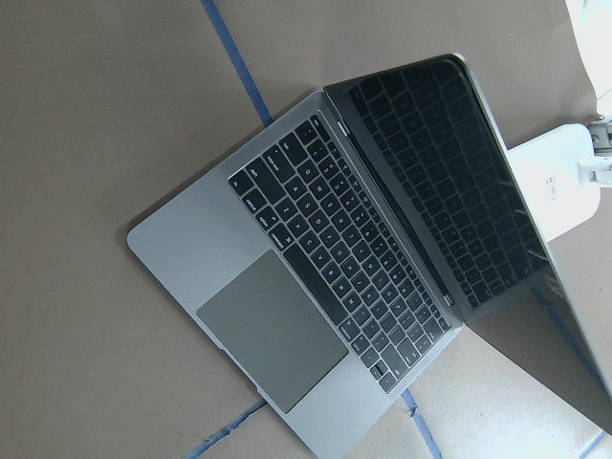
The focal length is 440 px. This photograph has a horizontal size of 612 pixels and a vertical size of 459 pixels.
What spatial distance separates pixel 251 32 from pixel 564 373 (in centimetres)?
36.8

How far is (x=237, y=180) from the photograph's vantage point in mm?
378

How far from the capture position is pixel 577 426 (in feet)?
2.040

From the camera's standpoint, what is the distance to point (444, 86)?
0.796 ft

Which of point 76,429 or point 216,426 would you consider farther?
point 216,426

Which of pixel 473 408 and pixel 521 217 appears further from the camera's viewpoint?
pixel 473 408

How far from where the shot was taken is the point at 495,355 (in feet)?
1.760

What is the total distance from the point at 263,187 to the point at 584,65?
44.7 centimetres

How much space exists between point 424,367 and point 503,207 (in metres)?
0.267

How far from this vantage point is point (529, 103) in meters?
0.516

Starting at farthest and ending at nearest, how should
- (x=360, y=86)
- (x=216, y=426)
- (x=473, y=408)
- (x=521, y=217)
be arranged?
(x=473, y=408) > (x=216, y=426) > (x=360, y=86) > (x=521, y=217)

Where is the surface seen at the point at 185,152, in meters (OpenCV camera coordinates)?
(-0.098, -0.065, 0.362)

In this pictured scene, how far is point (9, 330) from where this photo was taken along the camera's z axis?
1.061ft

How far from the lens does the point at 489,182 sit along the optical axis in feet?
0.869

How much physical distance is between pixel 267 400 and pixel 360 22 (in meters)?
0.362

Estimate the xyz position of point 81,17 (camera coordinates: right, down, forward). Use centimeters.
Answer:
(-16.3, -15.6, 32.2)

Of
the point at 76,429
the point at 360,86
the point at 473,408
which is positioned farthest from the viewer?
the point at 473,408

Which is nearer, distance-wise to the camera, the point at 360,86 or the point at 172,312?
the point at 360,86

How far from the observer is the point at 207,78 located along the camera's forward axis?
14.30 inches

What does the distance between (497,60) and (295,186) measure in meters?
0.281

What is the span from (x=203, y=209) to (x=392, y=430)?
316mm

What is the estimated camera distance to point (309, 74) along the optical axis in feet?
1.310

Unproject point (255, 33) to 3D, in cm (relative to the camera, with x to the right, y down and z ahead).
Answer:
(-4.3, -16.7, 37.5)
